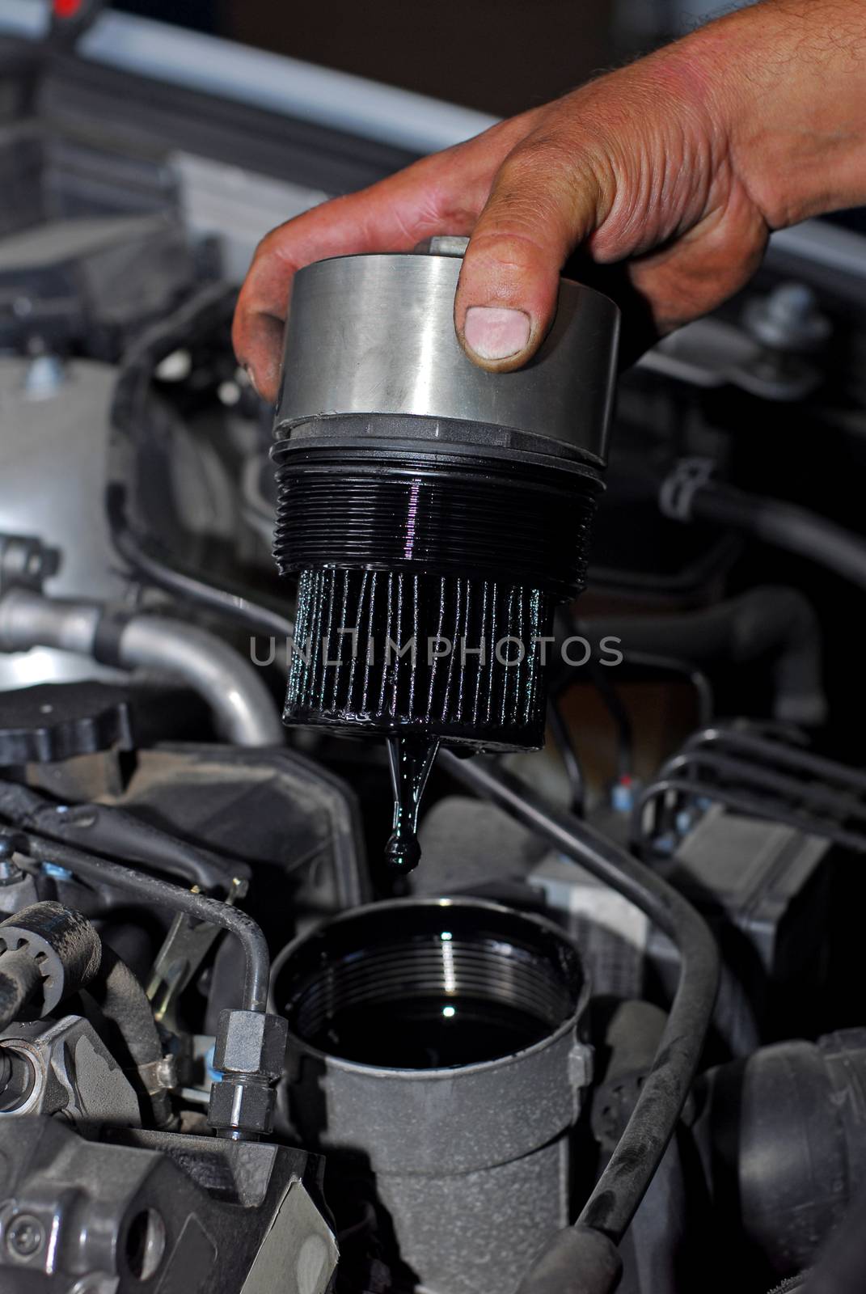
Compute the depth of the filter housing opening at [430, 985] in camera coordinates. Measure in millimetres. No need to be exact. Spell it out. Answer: five hundred thirty-five millimetres
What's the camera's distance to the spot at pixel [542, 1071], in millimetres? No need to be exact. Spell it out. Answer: four hundred seventy-seven millimetres
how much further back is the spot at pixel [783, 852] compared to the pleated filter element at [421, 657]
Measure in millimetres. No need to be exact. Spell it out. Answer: one hundred eighty-nine millimetres
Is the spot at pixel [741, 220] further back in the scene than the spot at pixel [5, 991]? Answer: yes
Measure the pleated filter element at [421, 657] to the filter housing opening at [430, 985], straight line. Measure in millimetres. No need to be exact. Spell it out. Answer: one hundred twelve millimetres
